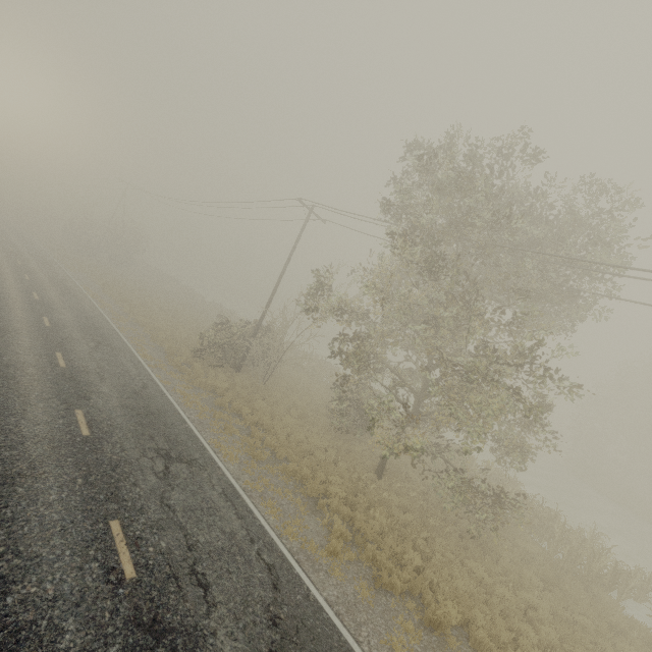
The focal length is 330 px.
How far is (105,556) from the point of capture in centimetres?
638

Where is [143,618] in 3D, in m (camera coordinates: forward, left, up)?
(5.61, 3.15, -5.04)

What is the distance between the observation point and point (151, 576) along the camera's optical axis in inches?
251

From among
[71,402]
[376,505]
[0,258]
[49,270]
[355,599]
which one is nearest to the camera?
[355,599]

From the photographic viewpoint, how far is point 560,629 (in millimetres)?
9625

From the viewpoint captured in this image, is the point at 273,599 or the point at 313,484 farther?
the point at 313,484

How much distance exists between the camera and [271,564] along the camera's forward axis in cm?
787

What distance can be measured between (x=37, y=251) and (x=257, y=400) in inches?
1310

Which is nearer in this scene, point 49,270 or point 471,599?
point 471,599

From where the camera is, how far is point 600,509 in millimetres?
26953

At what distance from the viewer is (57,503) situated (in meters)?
7.08

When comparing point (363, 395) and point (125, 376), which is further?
point (363, 395)

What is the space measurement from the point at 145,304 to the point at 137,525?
26907mm

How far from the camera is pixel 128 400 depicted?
40.8 feet

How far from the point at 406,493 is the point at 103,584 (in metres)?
12.2

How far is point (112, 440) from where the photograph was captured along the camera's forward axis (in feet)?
32.2

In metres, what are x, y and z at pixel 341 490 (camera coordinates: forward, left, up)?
(11.60, -0.56, -5.86)

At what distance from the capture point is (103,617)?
5.41m

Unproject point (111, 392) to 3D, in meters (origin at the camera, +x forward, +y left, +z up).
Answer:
(12.48, 8.21, -2.56)

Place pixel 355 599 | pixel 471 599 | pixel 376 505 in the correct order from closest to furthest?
pixel 355 599 → pixel 471 599 → pixel 376 505
